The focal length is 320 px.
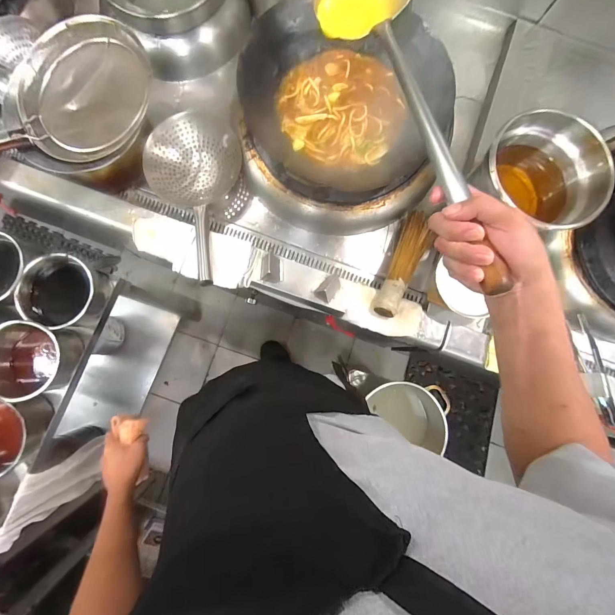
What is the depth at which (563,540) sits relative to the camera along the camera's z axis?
0.183 m

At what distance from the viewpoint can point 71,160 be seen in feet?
2.042

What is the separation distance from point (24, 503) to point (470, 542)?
907 mm

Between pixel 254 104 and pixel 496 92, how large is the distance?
0.654 meters

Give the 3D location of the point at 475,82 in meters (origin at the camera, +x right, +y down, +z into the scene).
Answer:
(0.471, -0.637, 0.924)

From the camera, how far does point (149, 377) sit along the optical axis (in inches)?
49.20

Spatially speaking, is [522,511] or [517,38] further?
[517,38]

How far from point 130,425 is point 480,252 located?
0.668 metres

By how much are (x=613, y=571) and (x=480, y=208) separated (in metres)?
0.267

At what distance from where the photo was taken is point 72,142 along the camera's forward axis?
0.636m

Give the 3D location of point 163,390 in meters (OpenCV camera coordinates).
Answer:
(-0.650, 0.370, 1.412)

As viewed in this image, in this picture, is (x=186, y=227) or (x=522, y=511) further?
(x=186, y=227)

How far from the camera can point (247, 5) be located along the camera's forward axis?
0.837 metres

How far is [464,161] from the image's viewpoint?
0.866 metres

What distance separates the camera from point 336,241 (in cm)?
84.0

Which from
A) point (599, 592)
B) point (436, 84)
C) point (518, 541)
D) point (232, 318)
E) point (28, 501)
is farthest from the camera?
point (232, 318)

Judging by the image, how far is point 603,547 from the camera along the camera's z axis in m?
0.182

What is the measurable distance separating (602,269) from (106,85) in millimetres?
1145

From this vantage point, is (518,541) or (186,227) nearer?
(518,541)

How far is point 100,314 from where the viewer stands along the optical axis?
701 mm

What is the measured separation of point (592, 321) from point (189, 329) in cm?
139.0

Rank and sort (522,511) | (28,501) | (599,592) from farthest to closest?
(28,501) > (522,511) > (599,592)

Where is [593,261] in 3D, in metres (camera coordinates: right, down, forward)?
(0.634, -0.104, 0.751)
